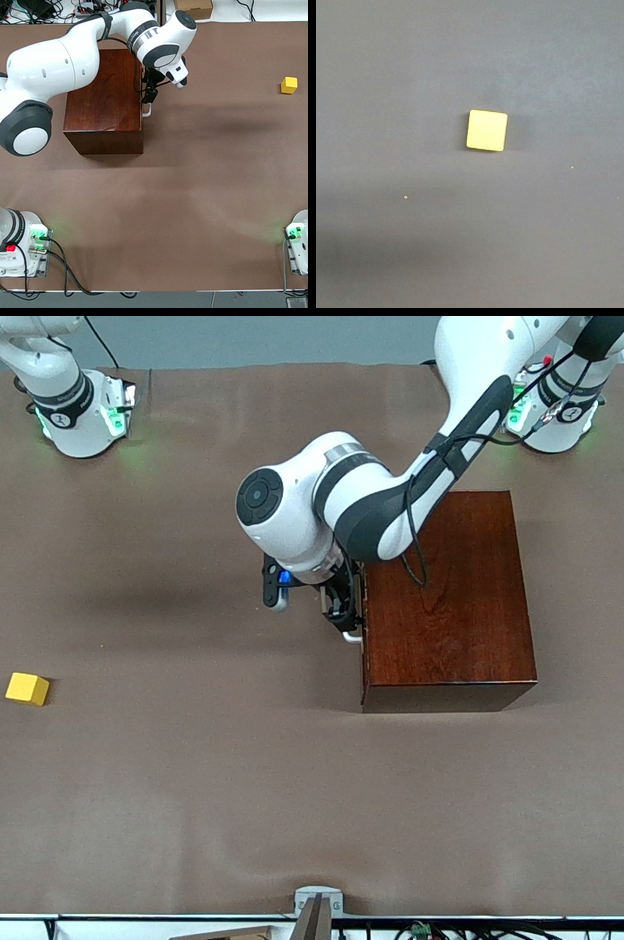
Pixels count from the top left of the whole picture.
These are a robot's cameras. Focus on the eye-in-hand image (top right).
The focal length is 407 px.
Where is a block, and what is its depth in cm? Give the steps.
Pixel: (487, 129)
Edges: (484, 150), (488, 110)
Apparent size = sqrt((488 - 484)^2 + (150 - 110)^2) = 40 px
Physical size ≈ 5.2 cm
Distance = focal length * physical size / apparent size = 407 * 5.2 / 40 = 52.9 cm
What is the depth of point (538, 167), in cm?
58.7
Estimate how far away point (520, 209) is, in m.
0.600
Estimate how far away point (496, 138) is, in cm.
53.9
